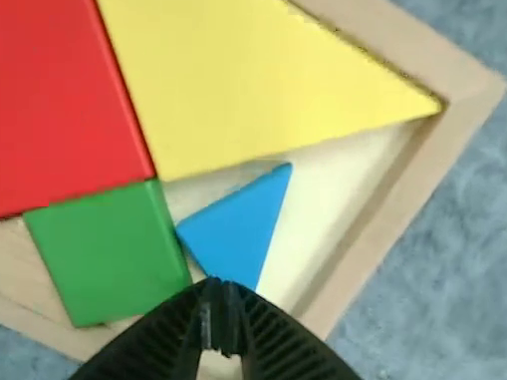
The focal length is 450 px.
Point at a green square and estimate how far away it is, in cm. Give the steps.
Location: (106, 252)
Endpoints: (50, 275), (174, 232)
Size in pixels = sqrt((174 - 50)**2 + (275 - 232)**2) = 131 px
Actual size ~ 3.6 cm
Distance from the camera = focal length * actual size / size in pixels = 450 * 3.6 / 131 = 12.4 cm
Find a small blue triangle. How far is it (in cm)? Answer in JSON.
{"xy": [237, 228], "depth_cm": 11.8}
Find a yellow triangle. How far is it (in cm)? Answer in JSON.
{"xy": [240, 58], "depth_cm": 10.2}
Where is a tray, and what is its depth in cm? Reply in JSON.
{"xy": [419, 182], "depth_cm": 11.3}
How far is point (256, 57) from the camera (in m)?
0.102
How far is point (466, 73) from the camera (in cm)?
10.3
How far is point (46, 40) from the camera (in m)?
0.102
